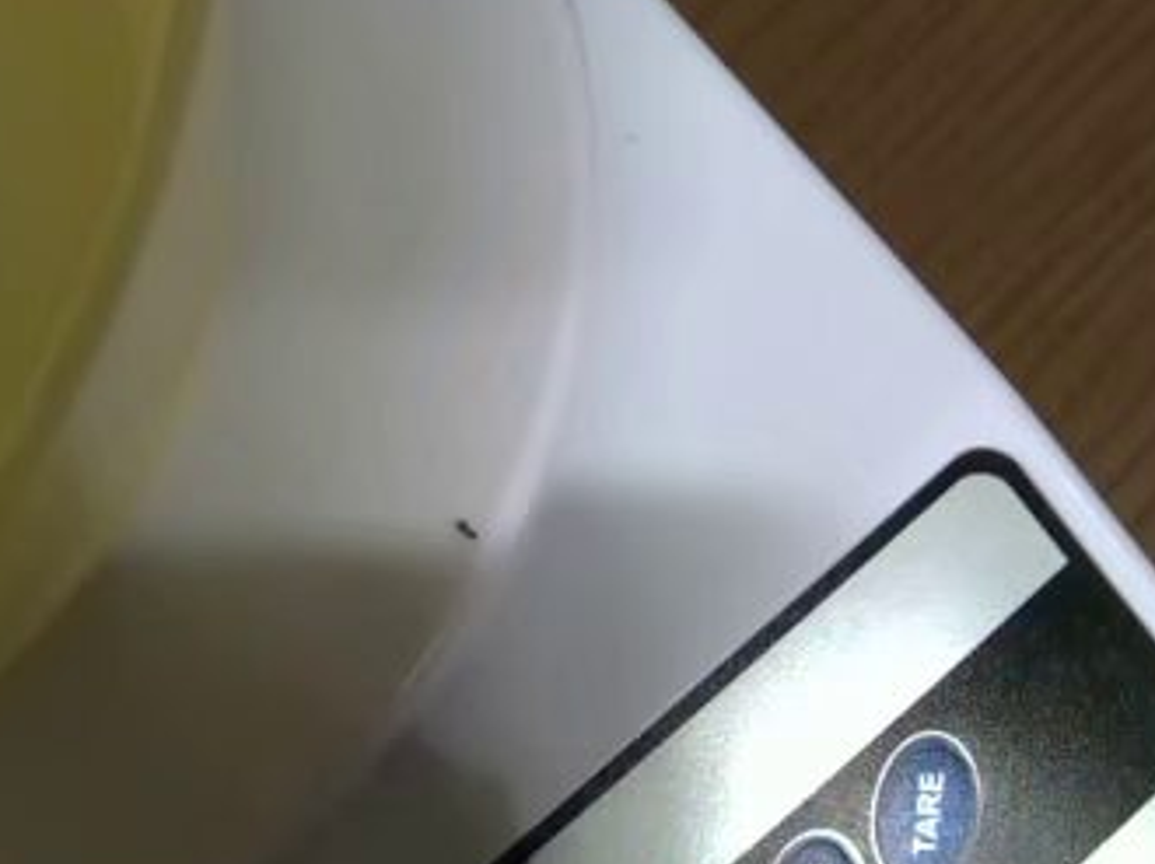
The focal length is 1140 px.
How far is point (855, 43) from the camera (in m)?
0.135
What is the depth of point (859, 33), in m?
0.135
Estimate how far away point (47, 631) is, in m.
0.092
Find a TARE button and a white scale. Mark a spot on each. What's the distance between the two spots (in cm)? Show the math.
TARE button: at (929, 795), depth ≈ 10.9 cm
White scale: at (789, 404), depth ≈ 10.8 cm
Offset in the image plane ≈ 4.0 cm
Depth offset = 10.9 - 10.8 = 0.1 cm
Straight-line distance = sqrt(offset in the image plane^2 + depth offset^2) = sqrt(4.0^2 + 0.1^2) = 4.0 cm
